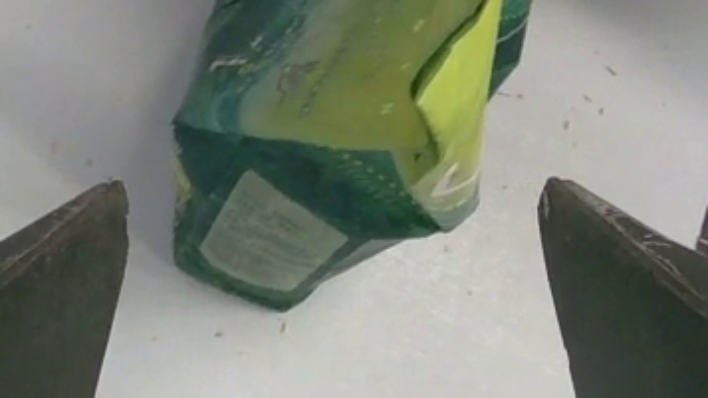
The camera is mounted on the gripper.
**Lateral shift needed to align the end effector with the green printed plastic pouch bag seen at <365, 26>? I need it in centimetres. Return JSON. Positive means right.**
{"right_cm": 0.9}

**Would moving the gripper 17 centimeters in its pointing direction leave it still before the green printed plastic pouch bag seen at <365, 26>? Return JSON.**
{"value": false}

